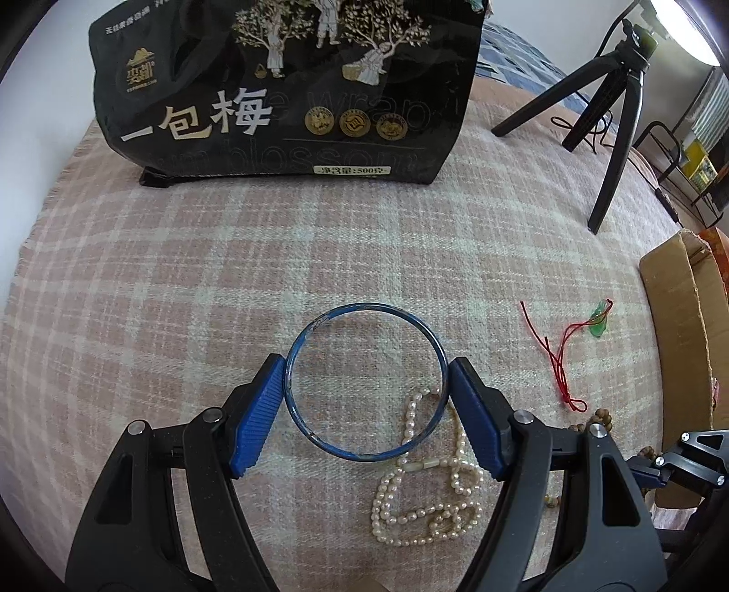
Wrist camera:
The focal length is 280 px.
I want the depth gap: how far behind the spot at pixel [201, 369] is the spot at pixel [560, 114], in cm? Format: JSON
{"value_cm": 16.4}
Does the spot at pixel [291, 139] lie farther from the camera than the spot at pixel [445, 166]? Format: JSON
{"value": false}
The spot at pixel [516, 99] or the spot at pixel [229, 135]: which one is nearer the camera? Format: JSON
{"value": "spot at pixel [229, 135]"}
